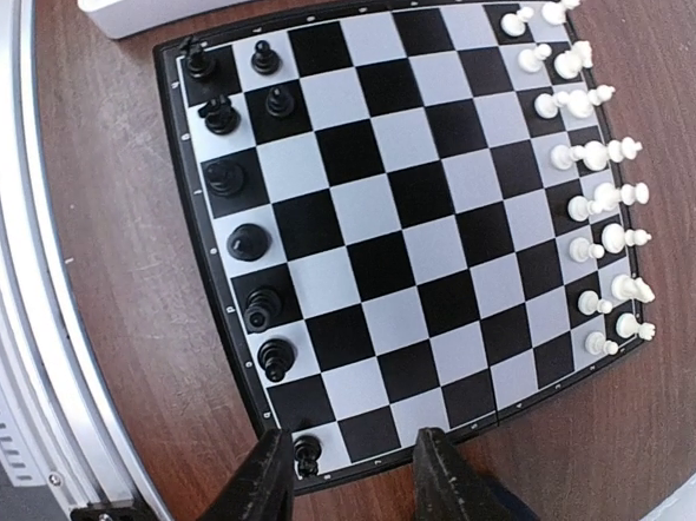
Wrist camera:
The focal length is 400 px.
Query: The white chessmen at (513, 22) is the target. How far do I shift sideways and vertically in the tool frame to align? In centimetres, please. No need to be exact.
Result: It's 10 cm right and 12 cm up.
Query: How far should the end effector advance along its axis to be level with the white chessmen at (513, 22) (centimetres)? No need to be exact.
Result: 19 cm from the fingertips.
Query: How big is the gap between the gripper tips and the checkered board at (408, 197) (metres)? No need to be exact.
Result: Estimated at 0.15 m.
